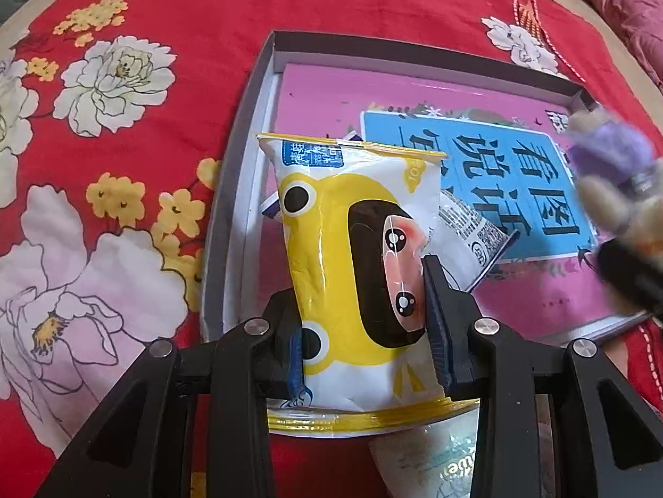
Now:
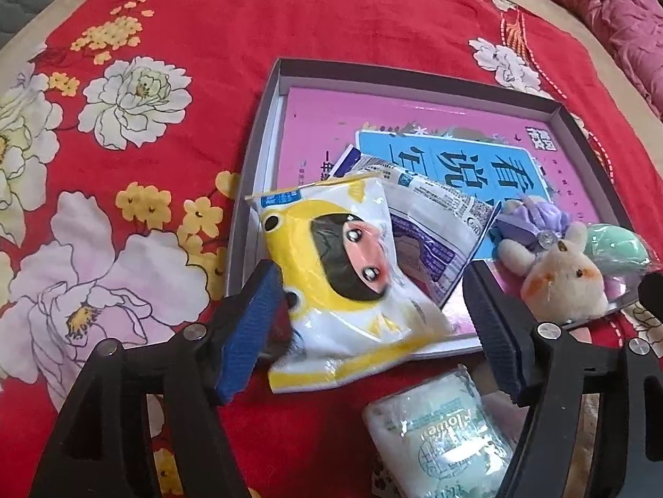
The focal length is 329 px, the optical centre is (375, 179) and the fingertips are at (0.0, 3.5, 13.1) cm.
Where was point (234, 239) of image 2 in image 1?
[212, 240]
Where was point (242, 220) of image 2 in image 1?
[223, 217]
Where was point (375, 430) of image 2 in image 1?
[386, 468]
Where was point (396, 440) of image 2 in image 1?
[411, 480]
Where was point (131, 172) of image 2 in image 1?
[104, 161]
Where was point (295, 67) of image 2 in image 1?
[292, 41]
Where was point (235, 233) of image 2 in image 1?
[215, 232]
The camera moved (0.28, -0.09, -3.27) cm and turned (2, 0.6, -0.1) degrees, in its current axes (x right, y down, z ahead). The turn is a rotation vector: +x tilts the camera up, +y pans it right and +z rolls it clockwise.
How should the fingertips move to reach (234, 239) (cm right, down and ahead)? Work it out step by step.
Match in image 1: (212, 240)
Lens distortion: too large to triangulate
Estimated depth ≈ 15.1 cm
Right of the camera ≈ -7.0 cm
Down from the camera ≈ 3.0 cm
From the fingertips = (right, down, depth) - fingertips = (-7.0, 3.0, 15.1) - (0.0, 3.5, 13.1) = (-7.0, -0.5, 2.0) cm
Between the fingers? no
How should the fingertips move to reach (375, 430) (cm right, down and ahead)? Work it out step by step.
Match in image 1: (386, 468)
Lens distortion: too large to triangulate
Estimated depth ≈ 11.9 cm
Right of the camera ≈ 0.0 cm
Down from the camera ≈ 11.5 cm
From the fingertips = (right, down, depth) - fingertips = (0.0, 11.5, 11.9) - (0.0, 3.5, 13.1) = (0.0, 8.0, -1.2) cm
Between the fingers? no
